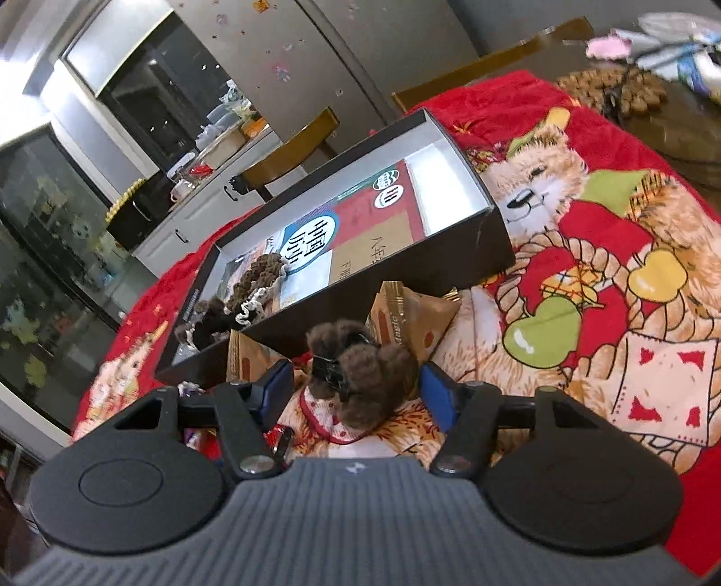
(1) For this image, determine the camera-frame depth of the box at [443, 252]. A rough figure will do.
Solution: ~17 cm
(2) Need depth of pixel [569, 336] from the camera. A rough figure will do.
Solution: ~13 cm
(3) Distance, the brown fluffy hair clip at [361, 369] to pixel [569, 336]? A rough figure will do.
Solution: ~9 cm
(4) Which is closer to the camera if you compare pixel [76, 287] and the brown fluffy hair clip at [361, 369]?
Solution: the brown fluffy hair clip at [361, 369]
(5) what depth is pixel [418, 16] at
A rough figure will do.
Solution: ~100 cm
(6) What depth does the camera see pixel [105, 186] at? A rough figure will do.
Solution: ~193 cm
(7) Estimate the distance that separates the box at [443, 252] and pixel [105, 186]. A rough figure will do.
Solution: ~272 cm
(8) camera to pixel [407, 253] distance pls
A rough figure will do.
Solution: ~17 cm
